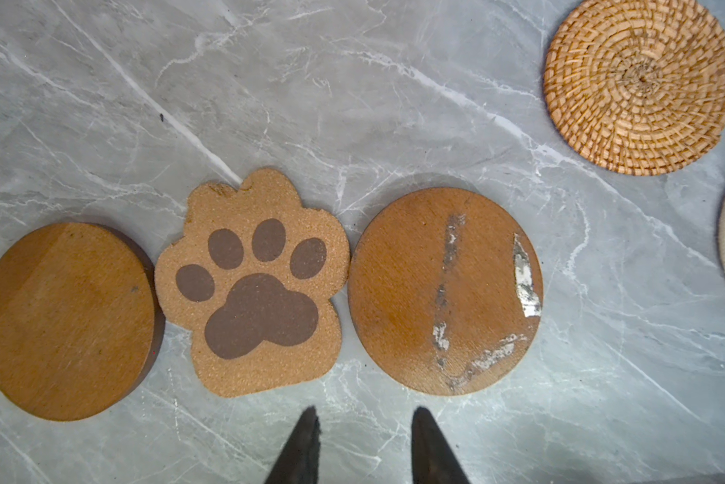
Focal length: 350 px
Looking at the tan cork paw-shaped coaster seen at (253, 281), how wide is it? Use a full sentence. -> The tan cork paw-shaped coaster seen at (253, 281) is approximately 0.11 m in width.
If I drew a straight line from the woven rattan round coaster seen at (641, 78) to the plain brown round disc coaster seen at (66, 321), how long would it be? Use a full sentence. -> The woven rattan round coaster seen at (641, 78) and the plain brown round disc coaster seen at (66, 321) are 0.37 m apart.
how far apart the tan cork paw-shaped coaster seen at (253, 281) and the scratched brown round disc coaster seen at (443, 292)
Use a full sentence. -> Measured point to point, the tan cork paw-shaped coaster seen at (253, 281) and the scratched brown round disc coaster seen at (443, 292) are 0.11 m apart.
